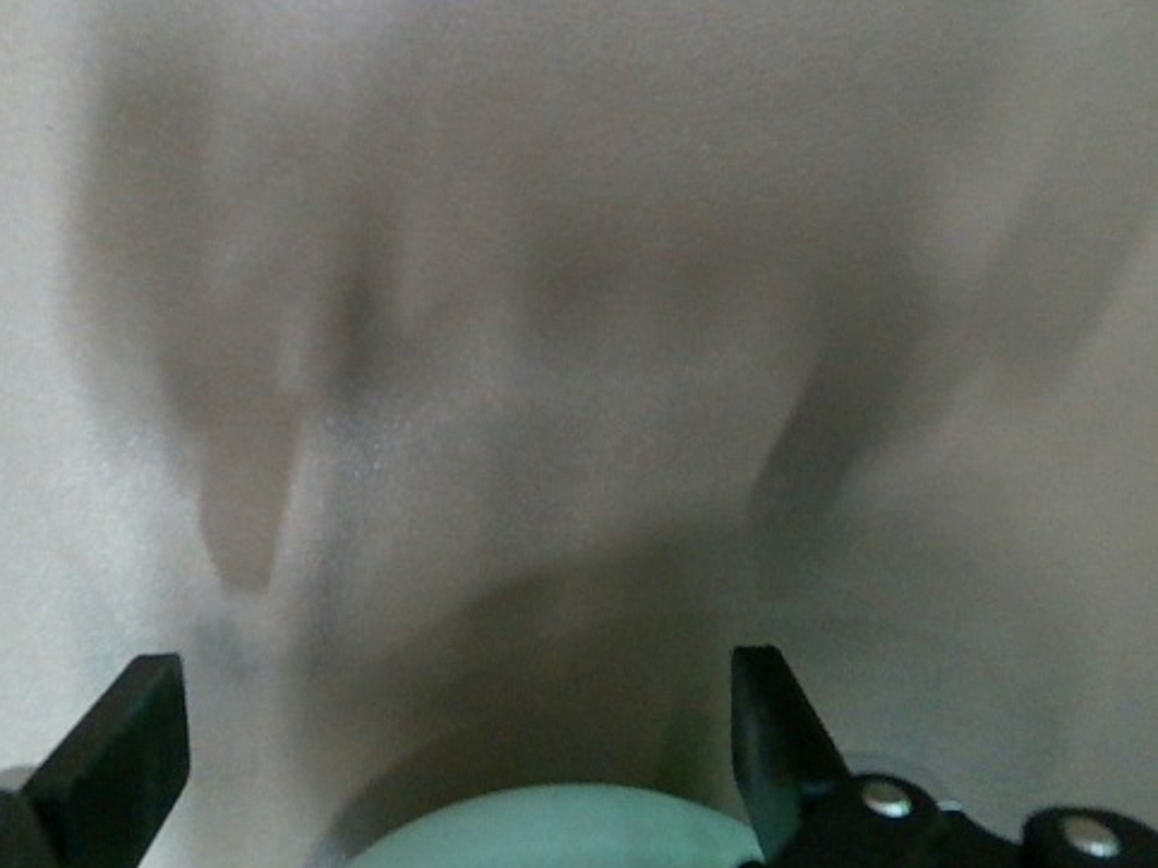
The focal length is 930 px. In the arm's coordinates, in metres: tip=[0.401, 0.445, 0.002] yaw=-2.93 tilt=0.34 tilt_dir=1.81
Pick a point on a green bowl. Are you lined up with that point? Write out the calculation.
Green bowl: pixel (543, 835)
Going straight down, the gripper lands at: (463, 646)
Error right in the image ≈ 0.013 m
Error up in the image ≈ -0.025 m
Image right, in the arm's axes = (cos(yaw), sin(yaw)) = (cos(-2.93), sin(-2.93)) = (-0.978, -0.210)
Image up, in the arm's axes = (-sin(yaw), cos(yaw)) = (0.210, -0.978)
Move = error right × image right + error up × image up = 0.013 × (-0.978, -0.210) + (-0.025) × (0.210, -0.978) = (-0.018, 0.022) m
Goal = tip + move = (0.401, 0.445) + (-0.018, 0.022) = (0.383, 0.467) m
Distance to move = √((-0.018)² + 0.022²) = 0.028 m
Lined up (within 0.02 m)? 0.028 ≥ 0.02, so no
